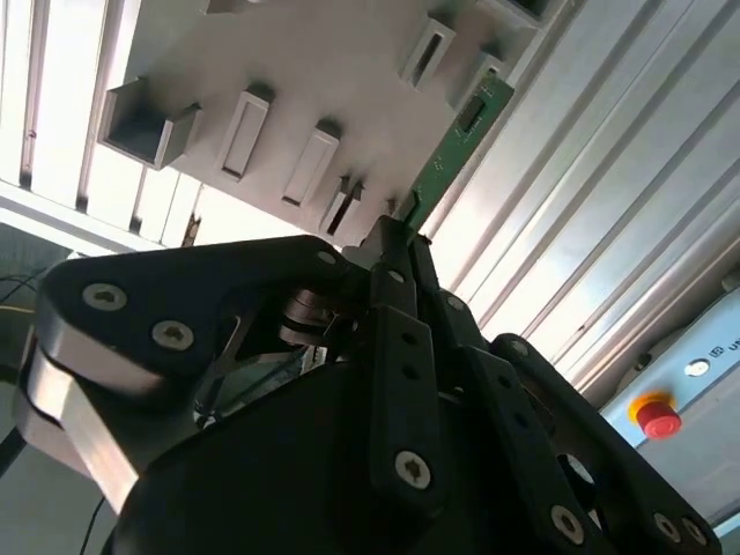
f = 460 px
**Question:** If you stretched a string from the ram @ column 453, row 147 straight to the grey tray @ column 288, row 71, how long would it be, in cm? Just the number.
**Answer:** 16.3

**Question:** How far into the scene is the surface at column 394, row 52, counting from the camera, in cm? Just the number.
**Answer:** 26.9

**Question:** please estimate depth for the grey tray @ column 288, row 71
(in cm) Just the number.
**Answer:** 27.5

